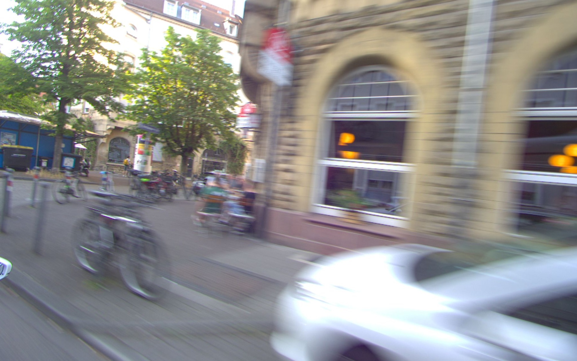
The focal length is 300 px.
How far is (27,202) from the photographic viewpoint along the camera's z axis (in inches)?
347

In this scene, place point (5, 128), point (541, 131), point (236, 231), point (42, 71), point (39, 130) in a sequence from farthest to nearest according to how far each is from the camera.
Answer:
point (39, 130) → point (5, 128) → point (42, 71) → point (236, 231) → point (541, 131)

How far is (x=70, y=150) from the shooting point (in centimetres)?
1871

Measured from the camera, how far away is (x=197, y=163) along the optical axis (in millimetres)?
32256

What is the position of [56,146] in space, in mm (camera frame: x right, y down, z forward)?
(-12584, -2184, 15966)

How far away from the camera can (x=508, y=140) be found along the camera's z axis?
14.4 ft

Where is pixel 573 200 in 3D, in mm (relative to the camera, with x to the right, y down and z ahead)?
(10329, 415, 10791)

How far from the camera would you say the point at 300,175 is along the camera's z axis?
611 cm

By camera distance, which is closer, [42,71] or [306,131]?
[306,131]

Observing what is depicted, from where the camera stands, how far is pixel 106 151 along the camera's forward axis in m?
28.4

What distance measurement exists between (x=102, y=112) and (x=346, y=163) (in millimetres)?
16616

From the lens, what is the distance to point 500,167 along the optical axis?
14.6 ft

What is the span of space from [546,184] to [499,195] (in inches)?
28.4

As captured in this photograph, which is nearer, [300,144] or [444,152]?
[444,152]

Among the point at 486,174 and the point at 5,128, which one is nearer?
the point at 486,174

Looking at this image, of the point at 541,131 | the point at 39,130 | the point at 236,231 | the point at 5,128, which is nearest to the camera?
the point at 541,131

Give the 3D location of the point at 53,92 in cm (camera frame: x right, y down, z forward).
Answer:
(-1160, -454, 1455)

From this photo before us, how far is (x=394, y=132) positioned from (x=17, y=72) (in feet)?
55.6

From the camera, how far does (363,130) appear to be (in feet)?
34.4

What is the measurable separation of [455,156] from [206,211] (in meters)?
4.84

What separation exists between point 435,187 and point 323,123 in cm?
250

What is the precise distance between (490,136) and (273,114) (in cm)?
417

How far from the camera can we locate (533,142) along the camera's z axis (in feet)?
23.1
